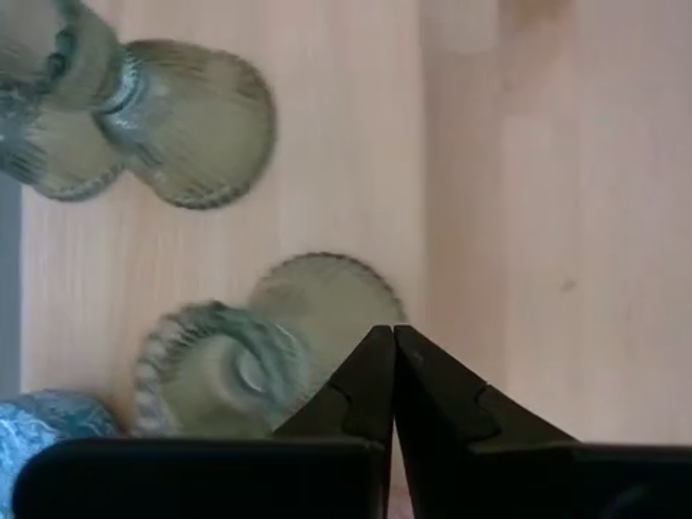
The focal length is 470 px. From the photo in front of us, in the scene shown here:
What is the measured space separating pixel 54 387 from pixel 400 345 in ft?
0.665

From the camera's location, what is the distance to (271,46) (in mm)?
202

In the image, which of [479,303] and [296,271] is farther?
[479,303]

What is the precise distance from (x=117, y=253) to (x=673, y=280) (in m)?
0.320

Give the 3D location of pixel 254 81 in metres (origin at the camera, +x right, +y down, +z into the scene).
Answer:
(-0.039, -0.075, 0.197)

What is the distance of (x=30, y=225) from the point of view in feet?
0.742

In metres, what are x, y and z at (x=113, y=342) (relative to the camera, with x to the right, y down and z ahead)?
(-0.108, 0.038, 0.215)

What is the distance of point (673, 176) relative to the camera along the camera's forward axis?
291 millimetres

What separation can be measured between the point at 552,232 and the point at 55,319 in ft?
0.959

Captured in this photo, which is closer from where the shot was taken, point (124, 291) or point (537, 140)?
point (124, 291)

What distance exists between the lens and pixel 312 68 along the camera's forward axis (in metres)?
0.197

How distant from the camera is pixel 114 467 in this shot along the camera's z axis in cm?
3.5

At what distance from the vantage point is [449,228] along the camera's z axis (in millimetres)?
323

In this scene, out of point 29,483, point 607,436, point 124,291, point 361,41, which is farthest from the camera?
point 607,436

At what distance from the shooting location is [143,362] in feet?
0.679

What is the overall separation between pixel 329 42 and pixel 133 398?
180mm

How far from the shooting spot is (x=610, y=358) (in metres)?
0.296
